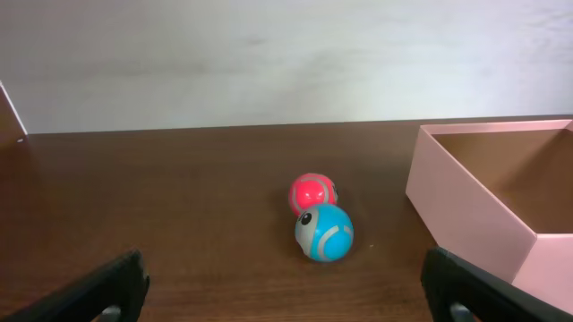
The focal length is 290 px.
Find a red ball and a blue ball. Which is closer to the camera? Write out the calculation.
Red ball: at (313, 189), depth ≈ 33.0 cm
Blue ball: at (323, 229), depth ≈ 27.5 cm
Depths: 27.5 < 33.0
Closer: blue ball
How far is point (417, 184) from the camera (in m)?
0.35
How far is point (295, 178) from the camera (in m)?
0.44
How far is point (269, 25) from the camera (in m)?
0.53
